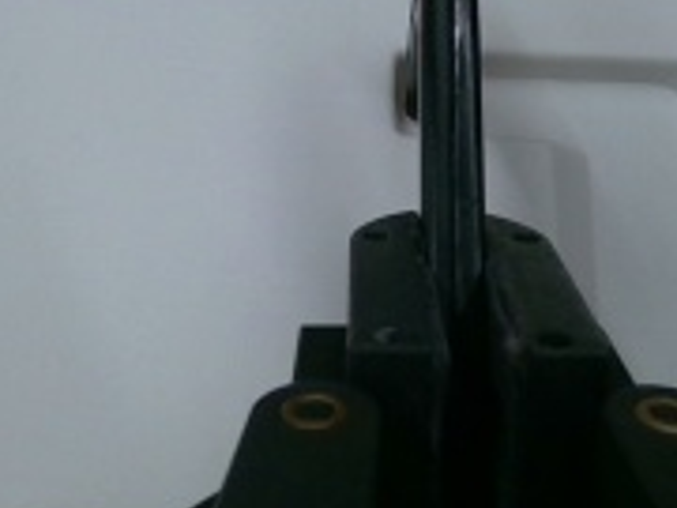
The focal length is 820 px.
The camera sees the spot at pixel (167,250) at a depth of 12.3 centimetres.
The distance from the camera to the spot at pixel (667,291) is 12.8 centimetres.
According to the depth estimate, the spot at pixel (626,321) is 12.7 centimetres from the camera.
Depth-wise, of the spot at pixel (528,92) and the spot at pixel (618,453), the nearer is the spot at pixel (618,453).
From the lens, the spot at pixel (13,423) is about 11.0 centimetres away.
